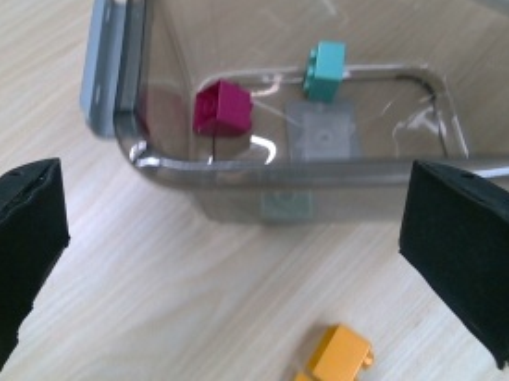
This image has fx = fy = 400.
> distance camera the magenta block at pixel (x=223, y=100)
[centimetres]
approx. 28.9 centimetres
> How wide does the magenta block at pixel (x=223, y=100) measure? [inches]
approx. 1.6 inches
